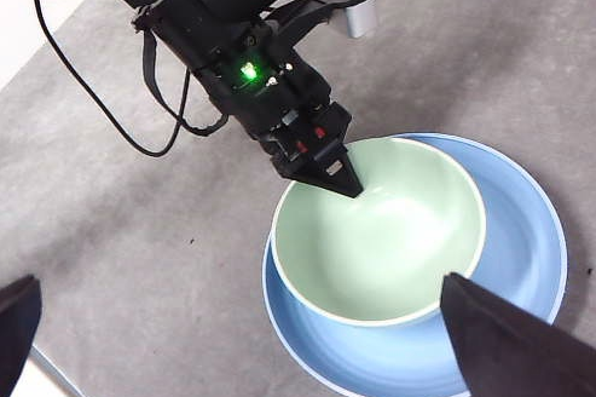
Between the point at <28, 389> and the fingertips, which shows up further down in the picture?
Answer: the point at <28, 389>
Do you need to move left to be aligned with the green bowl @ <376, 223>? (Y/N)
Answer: N
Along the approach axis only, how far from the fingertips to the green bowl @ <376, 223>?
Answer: approximately 242 millimeters
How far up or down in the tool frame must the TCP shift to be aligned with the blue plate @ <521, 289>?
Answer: 127 millimeters down
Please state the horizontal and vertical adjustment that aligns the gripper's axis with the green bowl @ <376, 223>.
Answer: 97 millimeters right, 111 millimeters down
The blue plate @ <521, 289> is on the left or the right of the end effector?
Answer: right
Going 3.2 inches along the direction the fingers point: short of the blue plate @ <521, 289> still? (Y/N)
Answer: Y
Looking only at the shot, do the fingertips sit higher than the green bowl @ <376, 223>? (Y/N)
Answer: N
